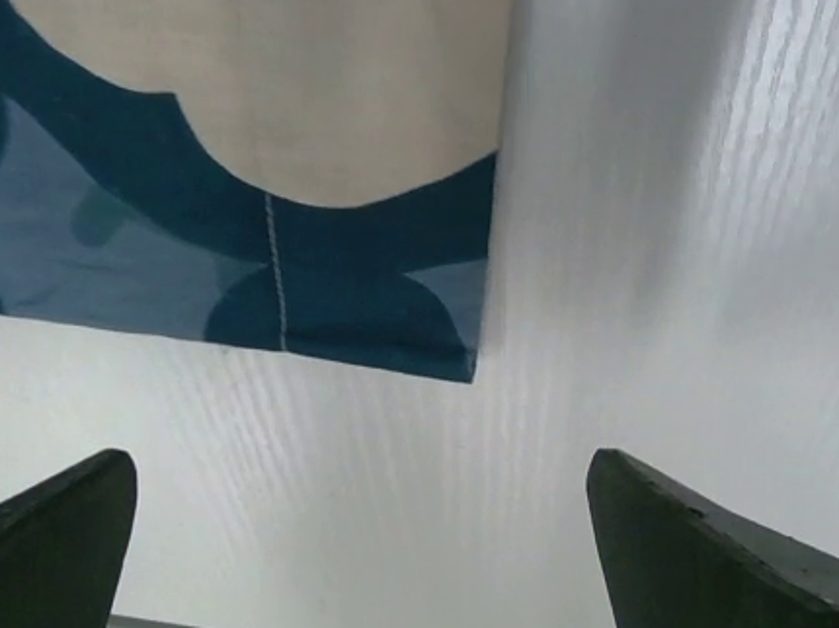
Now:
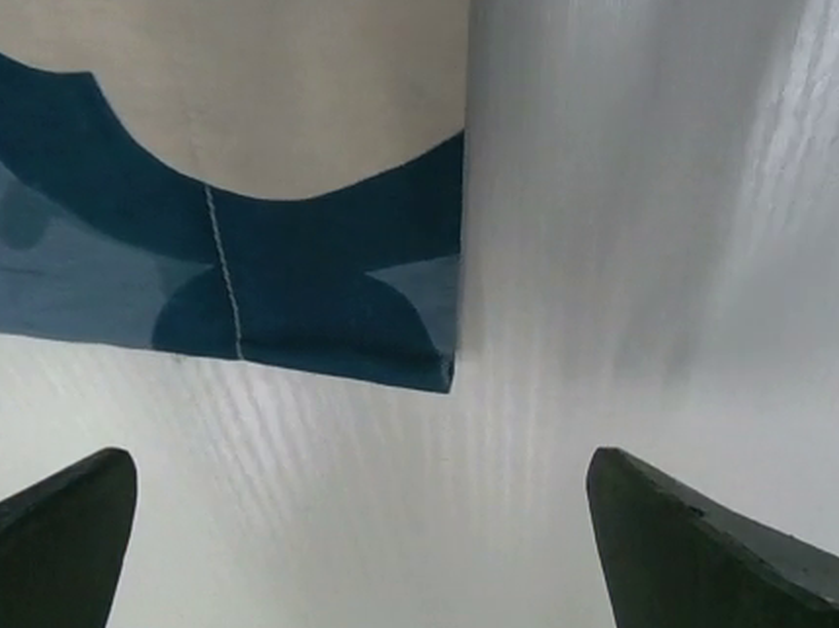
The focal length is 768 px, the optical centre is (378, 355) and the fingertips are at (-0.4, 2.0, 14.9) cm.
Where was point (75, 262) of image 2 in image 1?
[141, 259]
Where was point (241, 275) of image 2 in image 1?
[291, 274]
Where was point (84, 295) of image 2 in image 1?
[146, 290]
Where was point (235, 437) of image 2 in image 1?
[269, 425]
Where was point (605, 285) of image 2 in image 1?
[614, 285]
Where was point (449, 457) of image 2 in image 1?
[466, 445]
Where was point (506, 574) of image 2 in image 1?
[514, 559]
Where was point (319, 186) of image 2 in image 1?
[366, 196]
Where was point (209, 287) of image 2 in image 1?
[261, 284]
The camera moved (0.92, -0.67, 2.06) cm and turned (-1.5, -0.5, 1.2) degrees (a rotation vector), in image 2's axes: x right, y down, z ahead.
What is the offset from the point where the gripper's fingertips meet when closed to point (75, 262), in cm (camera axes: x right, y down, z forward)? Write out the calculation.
In image 1: (141, 259)
Lens distortion: small
With the camera's turn undone = (141, 259) rotated by (1.5, 0.5, -1.2) degrees = (145, 244)
Shift in x = 145 - 75 = 70 px
Pixels from centre = 145 - 378 = -233 px
Depth = (focal length * move right - pixels from centre * move ahead) / shift = (768 * 0.92 - (-233) * 2.06) / 70 = (706.56 - (-479.98)) / 70 = 1186.54 / 70 = 17.0 cm
Right of the camera = (x - centre x) * depth / focal length = (75 - 378) * 17.0 / 768 = -6.7 cm
Down from the camera = (y - centre y) * depth / focal length = (262 - 355) * 17.0 / 768 = -2.1 cm
From the fingertips = (right, down, depth) - fingertips = (-6.7, -2.1, 17.0) - (-0.4, 2.0, 14.9) = (-6.3, -4.1, 2.1) cm
Between the fingers? no
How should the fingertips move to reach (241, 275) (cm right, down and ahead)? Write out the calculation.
In image 1: (291, 274)
Lens distortion: small
With the camera's turn undone = (291, 274) rotated by (1.5, 0.5, -1.2) degrees = (296, 255)
Shift in x = 296 - 241 = 55 px
Pixels from centre = 296 - 378 = -82 px
Depth = (focal length * move right - pixels from centre * move ahead) / shift = (768 * 0.92 - (-82) * 2.06) / 55 = (706.56 - (-168.92)) / 55 = 875.48 / 55 = 15.9 cm
Right of the camera = (x - centre x) * depth / focal length = (241 - 378) * 15.9 / 768 = -2.8 cm
Down from the camera = (y - centre y) * depth / focal length = (275 - 355) * 15.9 / 768 = -1.7 cm
From the fingertips = (right, down, depth) - fingertips = (-2.8, -1.7, 15.9) - (-0.4, 2.0, 14.9) = (-2.4, -3.7, 1.0) cm
Between the fingers? no
